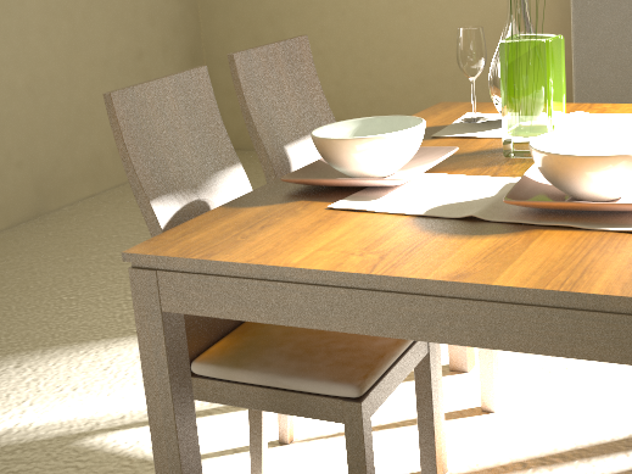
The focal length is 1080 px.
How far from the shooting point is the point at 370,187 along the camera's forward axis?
2.12 metres

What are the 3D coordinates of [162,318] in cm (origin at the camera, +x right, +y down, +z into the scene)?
(-26, 14, 185)

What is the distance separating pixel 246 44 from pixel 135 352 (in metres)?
3.15

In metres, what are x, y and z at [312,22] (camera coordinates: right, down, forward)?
(-0.02, -1.21, 6.06)

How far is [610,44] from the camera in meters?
4.94

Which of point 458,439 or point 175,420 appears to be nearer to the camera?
point 175,420

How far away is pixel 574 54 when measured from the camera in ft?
16.5

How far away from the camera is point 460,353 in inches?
124

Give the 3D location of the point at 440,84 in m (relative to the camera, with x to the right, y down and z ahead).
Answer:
(0.67, -0.82, 5.79)

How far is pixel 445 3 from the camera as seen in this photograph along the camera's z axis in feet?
18.5

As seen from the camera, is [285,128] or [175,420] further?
[285,128]

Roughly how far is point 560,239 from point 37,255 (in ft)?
11.2

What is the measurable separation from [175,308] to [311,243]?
0.25m

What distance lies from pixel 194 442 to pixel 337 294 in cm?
48

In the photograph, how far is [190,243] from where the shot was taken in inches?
73.4

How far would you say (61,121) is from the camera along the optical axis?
5.47m

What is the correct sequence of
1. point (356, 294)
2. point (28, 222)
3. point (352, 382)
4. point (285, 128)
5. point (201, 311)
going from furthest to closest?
point (28, 222)
point (285, 128)
point (352, 382)
point (201, 311)
point (356, 294)

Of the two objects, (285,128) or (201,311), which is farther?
(285,128)

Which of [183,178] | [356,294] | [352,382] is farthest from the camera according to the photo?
[183,178]

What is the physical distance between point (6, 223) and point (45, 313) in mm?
1340

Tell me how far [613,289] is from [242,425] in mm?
1677

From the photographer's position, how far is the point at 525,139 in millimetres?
2241

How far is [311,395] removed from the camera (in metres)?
2.07
